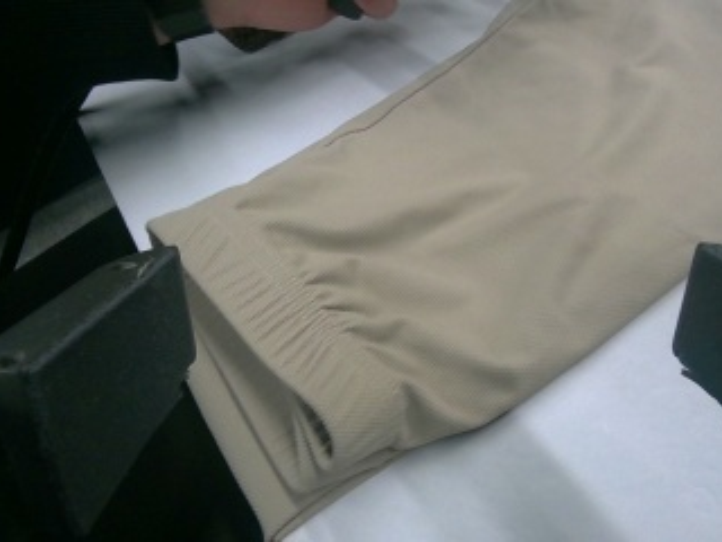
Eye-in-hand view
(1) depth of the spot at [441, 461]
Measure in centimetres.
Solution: 15.1
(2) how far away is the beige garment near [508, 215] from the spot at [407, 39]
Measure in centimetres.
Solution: 17.4
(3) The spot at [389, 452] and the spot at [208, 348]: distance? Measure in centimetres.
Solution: 8.3
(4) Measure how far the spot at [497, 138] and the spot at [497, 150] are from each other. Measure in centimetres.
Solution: 0.8
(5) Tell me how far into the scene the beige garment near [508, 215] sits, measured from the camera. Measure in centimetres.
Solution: 20.1
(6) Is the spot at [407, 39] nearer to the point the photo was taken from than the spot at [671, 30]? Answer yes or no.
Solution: No.
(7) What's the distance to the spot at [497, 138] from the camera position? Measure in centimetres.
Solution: 23.4
